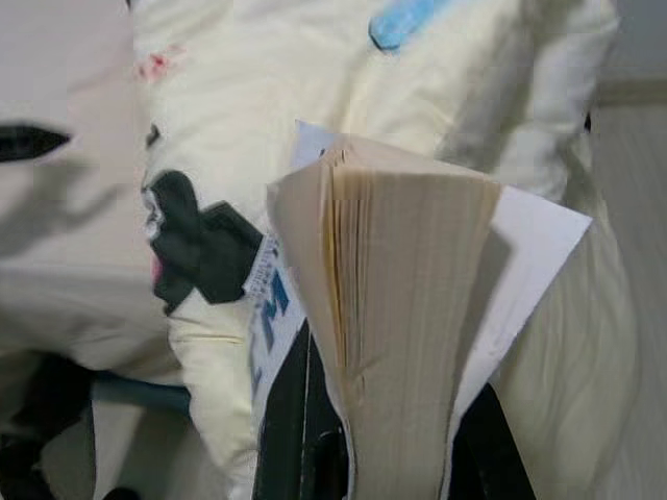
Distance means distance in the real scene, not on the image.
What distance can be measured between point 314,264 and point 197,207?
0.214m

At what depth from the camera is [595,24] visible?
227 millimetres

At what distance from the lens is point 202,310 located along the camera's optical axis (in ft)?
0.821

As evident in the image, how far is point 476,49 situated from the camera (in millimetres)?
214

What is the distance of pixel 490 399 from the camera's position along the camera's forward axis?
0.238ft

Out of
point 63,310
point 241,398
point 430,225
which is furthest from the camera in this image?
point 63,310

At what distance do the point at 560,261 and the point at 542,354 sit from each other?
186 mm

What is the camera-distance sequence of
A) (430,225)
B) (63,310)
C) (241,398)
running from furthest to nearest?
(63,310) > (241,398) > (430,225)

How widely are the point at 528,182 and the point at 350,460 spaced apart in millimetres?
205

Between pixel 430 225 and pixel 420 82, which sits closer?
pixel 430 225

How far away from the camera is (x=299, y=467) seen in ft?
0.198

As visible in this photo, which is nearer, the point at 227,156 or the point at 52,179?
the point at 227,156

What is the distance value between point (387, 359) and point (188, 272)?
218 millimetres

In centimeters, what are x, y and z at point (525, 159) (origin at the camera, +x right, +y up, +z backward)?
(10.4, 4.7, -22.7)

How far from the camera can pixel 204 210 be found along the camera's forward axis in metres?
0.254

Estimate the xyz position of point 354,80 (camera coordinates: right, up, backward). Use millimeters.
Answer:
(14, 109, -276)

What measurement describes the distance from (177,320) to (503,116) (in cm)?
22.3

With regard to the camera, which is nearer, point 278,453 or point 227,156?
point 278,453

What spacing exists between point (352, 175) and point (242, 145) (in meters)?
0.225

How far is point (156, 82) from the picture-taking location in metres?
0.384

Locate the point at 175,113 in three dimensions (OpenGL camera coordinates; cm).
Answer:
(-12.6, 10.6, -33.3)

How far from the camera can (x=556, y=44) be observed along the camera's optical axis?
225mm

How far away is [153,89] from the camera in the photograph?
1.248 ft
